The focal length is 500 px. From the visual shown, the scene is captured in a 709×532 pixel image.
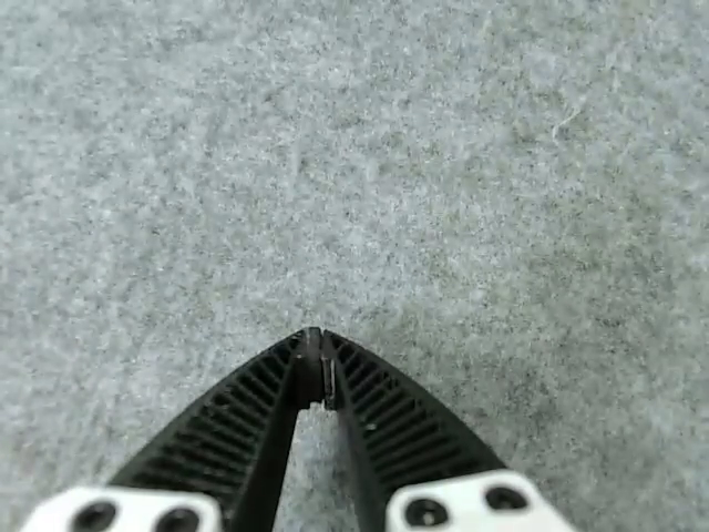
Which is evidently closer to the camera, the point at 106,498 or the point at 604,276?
the point at 106,498

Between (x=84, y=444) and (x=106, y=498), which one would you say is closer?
(x=106, y=498)

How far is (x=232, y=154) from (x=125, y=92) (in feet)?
0.151

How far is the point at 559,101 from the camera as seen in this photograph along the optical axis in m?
0.174

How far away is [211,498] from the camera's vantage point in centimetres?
7.7

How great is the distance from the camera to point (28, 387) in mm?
149

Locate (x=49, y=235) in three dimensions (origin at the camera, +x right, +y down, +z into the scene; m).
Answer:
(-0.094, -0.008, 0.163)

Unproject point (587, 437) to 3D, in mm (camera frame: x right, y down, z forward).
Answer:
(69, 50, 142)

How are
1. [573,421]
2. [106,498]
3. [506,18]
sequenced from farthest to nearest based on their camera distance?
[506,18]
[573,421]
[106,498]

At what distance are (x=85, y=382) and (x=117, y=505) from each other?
0.089 metres

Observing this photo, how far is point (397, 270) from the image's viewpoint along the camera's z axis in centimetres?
15.7

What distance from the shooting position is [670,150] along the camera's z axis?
0.551 feet

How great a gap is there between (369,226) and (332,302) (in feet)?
0.089

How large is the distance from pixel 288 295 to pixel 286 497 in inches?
2.22

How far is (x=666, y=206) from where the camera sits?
0.531 feet

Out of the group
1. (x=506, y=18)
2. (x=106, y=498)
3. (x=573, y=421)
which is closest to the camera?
(x=106, y=498)

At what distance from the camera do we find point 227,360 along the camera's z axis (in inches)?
5.90

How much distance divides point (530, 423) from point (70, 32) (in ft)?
0.672

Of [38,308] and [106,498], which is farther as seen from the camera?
[38,308]

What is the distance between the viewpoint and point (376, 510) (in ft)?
0.249

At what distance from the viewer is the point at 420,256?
0.519 feet

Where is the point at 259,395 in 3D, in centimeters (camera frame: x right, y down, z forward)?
(-1.7, 2.8, 10.6)

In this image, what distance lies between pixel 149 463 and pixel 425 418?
49mm
